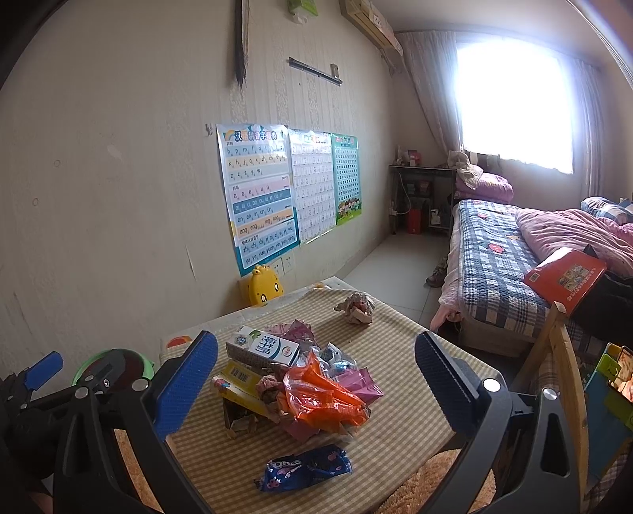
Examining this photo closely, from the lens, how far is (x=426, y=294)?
4.532 ft

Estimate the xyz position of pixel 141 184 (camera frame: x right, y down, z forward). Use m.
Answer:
(-0.491, -0.230, 0.521)

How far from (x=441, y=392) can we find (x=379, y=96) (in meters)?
2.47

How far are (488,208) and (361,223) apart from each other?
0.99m

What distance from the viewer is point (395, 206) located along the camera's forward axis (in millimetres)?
2392

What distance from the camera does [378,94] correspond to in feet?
5.90

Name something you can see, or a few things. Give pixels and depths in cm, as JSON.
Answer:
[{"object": "white milk carton", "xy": [262, 348], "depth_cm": 35.4}, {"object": "bed", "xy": [498, 269], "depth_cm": 58.1}, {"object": "yellow box", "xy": [241, 381], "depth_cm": 32.7}, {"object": "yellow duck stool", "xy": [265, 290], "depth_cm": 92.2}, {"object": "orange wrapper", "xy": [323, 397], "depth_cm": 26.6}, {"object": "crumpled paper ball", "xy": [356, 308], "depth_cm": 48.9}]

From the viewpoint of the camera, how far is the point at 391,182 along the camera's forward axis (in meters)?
2.33

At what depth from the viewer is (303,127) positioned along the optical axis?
1055 millimetres

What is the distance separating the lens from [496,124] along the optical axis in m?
1.70

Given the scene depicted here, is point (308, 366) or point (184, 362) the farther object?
point (308, 366)

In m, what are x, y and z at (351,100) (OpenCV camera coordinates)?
(0.242, -1.176, 1.410)

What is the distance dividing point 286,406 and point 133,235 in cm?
60.7

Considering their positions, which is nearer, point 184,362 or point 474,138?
point 184,362

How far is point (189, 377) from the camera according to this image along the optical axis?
0.08 m

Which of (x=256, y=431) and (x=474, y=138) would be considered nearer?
(x=256, y=431)

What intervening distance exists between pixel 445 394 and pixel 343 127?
1.61 meters

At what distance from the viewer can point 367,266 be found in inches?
71.64
